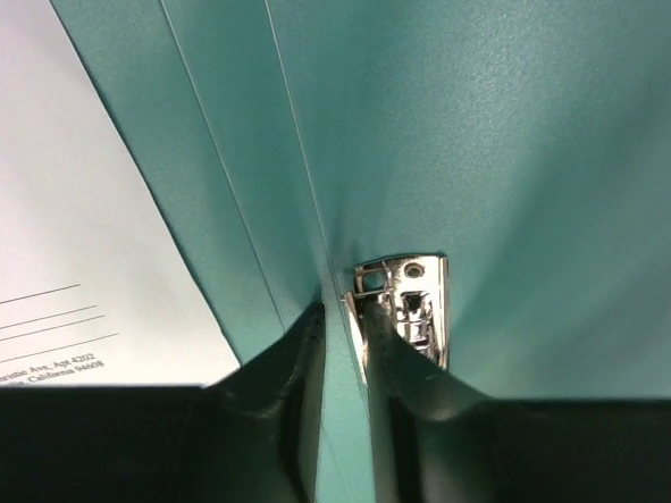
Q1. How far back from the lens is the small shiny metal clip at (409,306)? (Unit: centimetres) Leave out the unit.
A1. 14.2

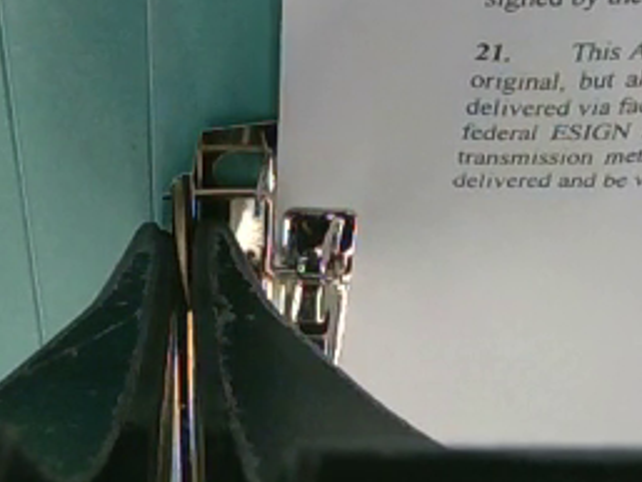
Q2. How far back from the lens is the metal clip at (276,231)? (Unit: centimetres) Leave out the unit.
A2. 14.4

